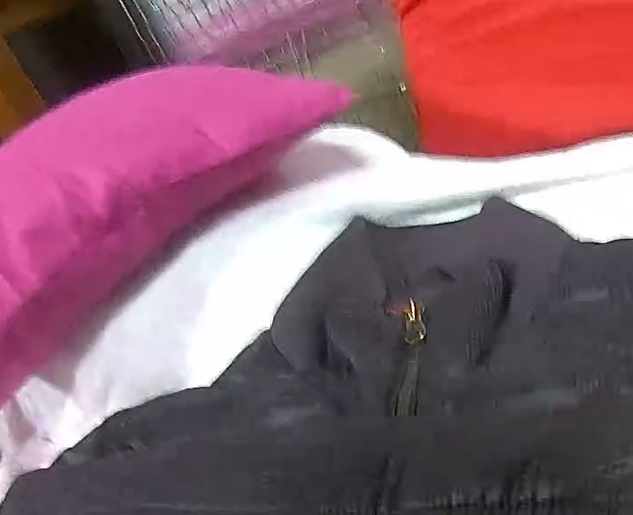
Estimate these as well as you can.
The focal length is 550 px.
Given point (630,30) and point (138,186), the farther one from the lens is point (630,30).
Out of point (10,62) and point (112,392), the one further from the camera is point (10,62).
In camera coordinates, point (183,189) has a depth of 34.1 centimetres.
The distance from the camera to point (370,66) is 74.3 centimetres.
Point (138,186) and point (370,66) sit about 50.3 centimetres from each other.
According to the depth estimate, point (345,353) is 27.2 centimetres from the camera.
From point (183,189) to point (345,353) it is 15.1 centimetres.
